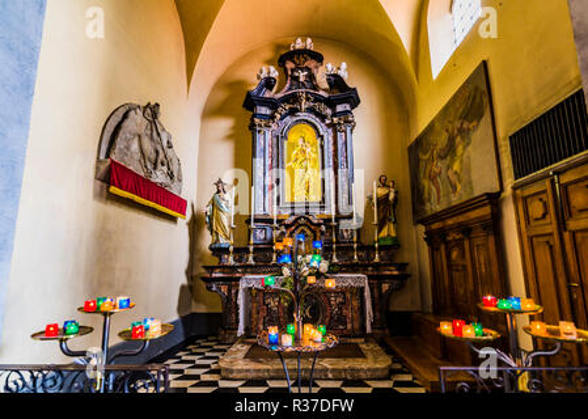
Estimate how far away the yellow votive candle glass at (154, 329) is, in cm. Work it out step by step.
Endpoints: (154, 319), (154, 337)
Real size ≈ 13.1 cm
Size in the image = 337 - 319 = 18 px
Focal length ≈ 320 px
Depth = focal length · real size / size in the image = 320 · 13.1 / 18 = 232.9 cm
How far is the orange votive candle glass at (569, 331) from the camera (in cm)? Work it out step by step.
Endpoints: (559, 330), (577, 330)
Real size ≈ 11.1 cm
Size in the image = 577 - 559 = 18 px
Depth = focal length · real size / size in the image = 320 · 11.1 / 18 = 197.3 cm
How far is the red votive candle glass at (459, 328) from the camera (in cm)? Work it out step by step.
Endpoints: (458, 319), (459, 337)
Real size ≈ 12.0 cm
Size in the image = √((459 - 458)² + (337 - 319)²) = 18 px
Depth = focal length · real size / size in the image = 320 · 12.0 / 18 = 213.3 cm
